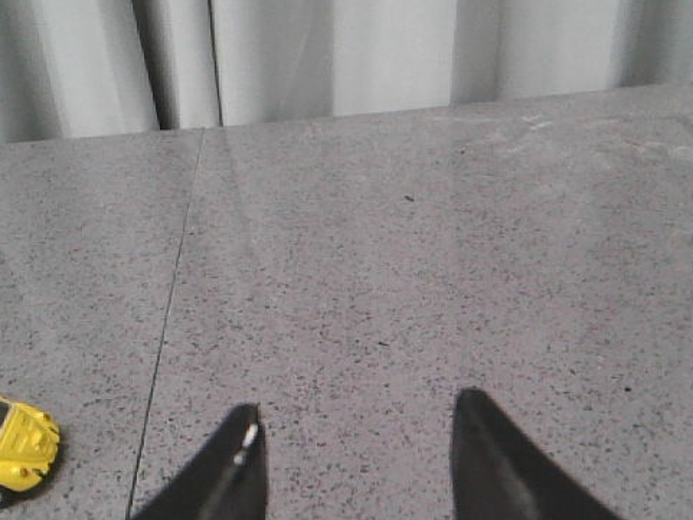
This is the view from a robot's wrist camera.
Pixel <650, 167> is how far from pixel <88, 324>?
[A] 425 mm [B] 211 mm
[A]
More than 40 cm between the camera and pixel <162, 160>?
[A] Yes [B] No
[A]
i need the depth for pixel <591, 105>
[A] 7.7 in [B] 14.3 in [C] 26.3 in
[C]
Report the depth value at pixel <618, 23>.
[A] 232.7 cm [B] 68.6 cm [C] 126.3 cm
[B]
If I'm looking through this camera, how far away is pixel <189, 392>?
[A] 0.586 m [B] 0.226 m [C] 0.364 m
[C]
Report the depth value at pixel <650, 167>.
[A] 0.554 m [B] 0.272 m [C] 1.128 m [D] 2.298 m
[A]
